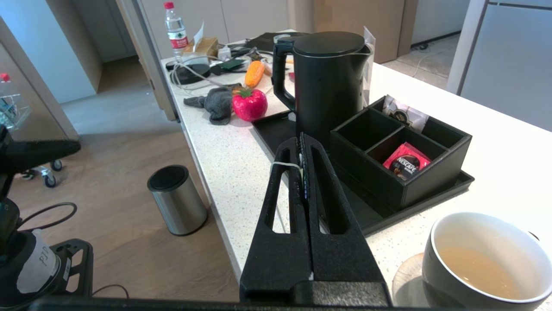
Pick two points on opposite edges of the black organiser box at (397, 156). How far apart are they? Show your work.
True size ≈ 19.5 cm
Edges: (336, 128), (452, 182)
Apparent size = √((452 − 336)² + (182 − 128)²) = 128 px
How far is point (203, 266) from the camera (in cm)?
131.0
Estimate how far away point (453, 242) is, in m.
0.288
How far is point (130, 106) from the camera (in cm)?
305.5
